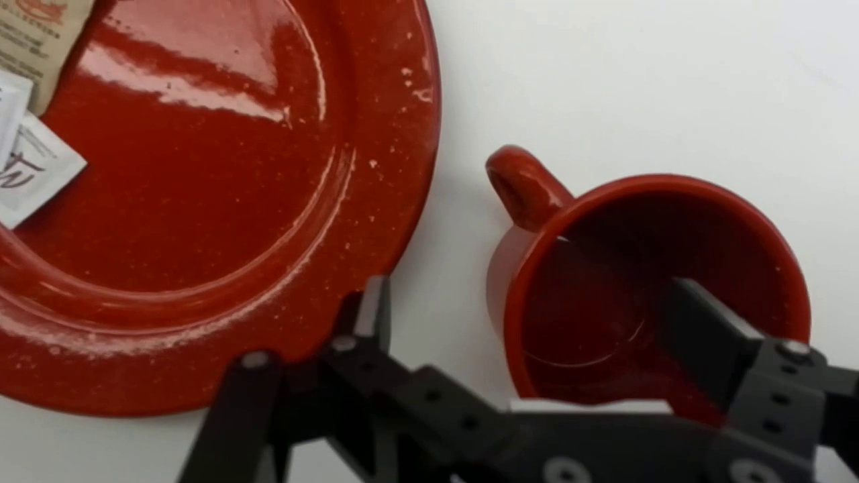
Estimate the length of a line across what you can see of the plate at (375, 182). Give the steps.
Real span ≈ 16.7 cm
Edges: (43, 208), (423, 208)
Apparent span = 423 - 43 = 380 px
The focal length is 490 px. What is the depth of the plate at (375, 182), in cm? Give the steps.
Depth = focal length · real span / apparent span = 490 · 16.7 / 380 = 21.5 cm
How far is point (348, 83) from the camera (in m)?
0.21
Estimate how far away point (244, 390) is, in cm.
9.6
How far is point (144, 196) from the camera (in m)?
0.22
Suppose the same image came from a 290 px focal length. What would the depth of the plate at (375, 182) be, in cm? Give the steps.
Depth = focal length · real span / apparent span = 290 · 16.7 / 380 = 12.7 cm
